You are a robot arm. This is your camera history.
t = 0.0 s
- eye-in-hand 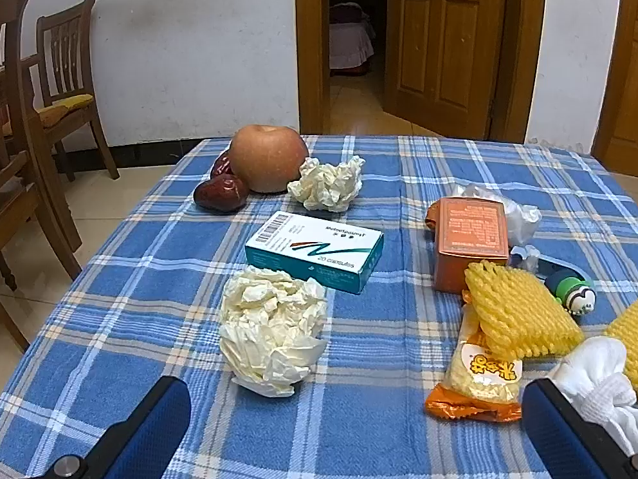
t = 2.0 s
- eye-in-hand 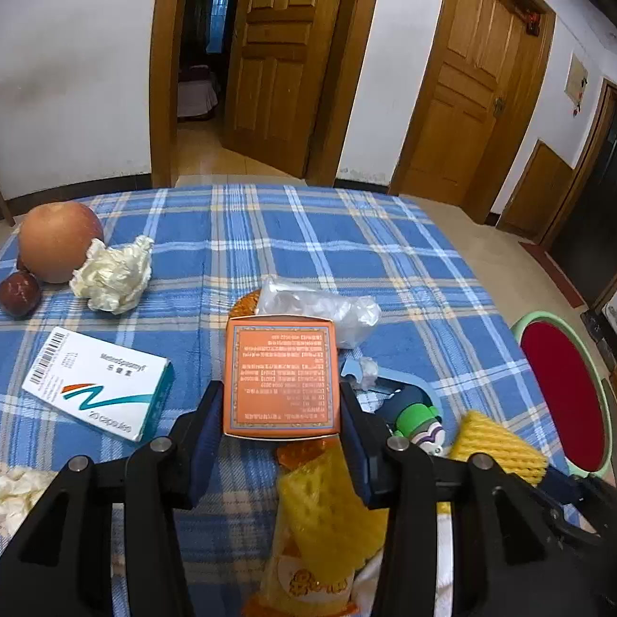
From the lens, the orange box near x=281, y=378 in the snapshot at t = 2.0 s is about eleven centimetres away.
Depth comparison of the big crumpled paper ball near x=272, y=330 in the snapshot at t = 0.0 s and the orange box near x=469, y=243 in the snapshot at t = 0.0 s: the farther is the orange box.
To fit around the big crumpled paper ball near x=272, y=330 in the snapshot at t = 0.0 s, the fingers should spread six centimetres.
